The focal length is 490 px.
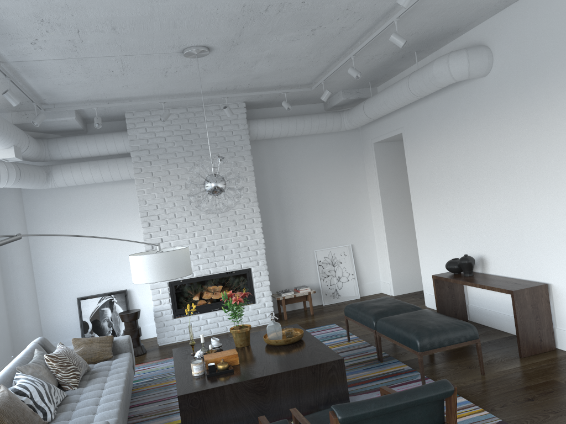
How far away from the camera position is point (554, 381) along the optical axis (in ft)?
12.7

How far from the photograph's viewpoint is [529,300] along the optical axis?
14.7 ft

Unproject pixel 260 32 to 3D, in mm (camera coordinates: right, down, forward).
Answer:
(-199, -1598, 4353)

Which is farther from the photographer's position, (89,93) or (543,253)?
(89,93)

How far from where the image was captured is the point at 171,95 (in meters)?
6.14

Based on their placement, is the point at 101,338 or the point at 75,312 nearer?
the point at 101,338

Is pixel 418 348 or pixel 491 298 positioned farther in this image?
pixel 491 298

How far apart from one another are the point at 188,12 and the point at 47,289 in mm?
4842

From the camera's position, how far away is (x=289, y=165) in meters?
7.80

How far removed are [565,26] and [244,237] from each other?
14.9 ft

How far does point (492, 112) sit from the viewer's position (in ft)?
16.4

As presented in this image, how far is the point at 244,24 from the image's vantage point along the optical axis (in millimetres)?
4106

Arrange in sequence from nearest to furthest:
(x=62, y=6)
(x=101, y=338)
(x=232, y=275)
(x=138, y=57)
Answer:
(x=62, y=6) < (x=138, y=57) < (x=101, y=338) < (x=232, y=275)

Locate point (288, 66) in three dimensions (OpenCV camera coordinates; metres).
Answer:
(0.07, -1.65, 5.56)

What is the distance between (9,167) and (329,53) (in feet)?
12.7

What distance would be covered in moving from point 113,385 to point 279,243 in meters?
4.06

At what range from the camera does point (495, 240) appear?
17.1ft

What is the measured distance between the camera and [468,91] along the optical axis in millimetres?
5309

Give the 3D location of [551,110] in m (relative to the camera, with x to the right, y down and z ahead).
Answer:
(2.34, -0.88, 4.27)

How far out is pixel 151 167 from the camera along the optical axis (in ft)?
22.0

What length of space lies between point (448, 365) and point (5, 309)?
5.53 meters

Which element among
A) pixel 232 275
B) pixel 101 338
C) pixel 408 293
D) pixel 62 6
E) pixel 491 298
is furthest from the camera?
pixel 408 293

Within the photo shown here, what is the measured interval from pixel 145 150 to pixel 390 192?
3782 mm
